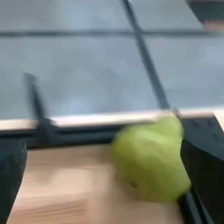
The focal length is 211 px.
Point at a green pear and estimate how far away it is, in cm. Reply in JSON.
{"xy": [153, 158], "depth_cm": 19.1}
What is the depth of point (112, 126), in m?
0.266
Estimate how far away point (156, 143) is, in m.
0.198
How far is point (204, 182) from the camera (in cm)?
8.8
